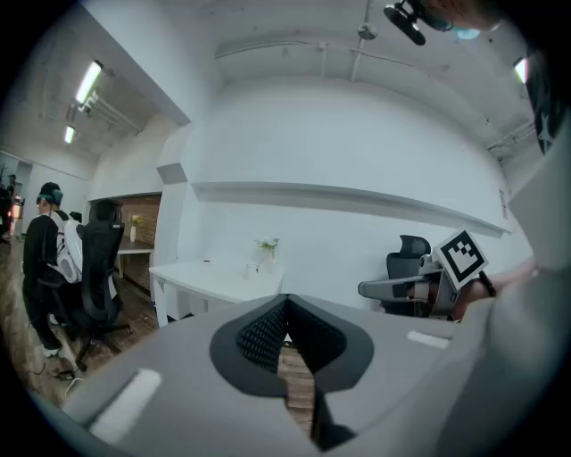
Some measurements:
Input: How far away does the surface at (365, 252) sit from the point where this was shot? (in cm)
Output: 104.0
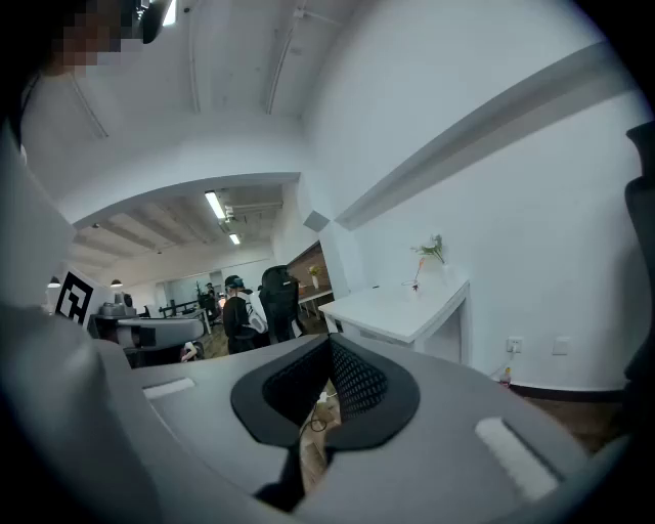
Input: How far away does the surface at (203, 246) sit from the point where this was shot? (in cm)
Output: 495.4
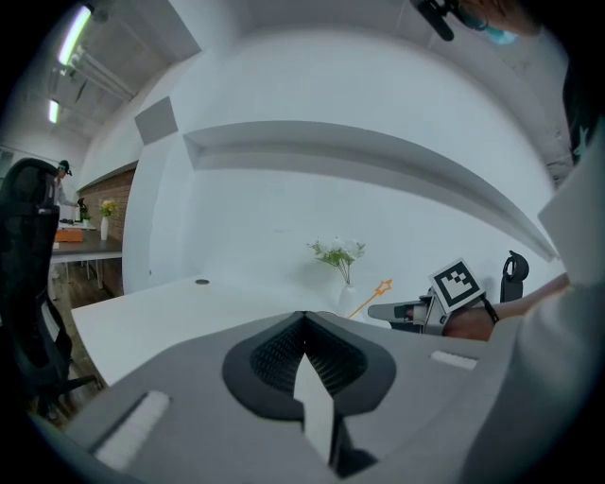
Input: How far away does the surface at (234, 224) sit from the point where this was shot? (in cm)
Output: 64.7
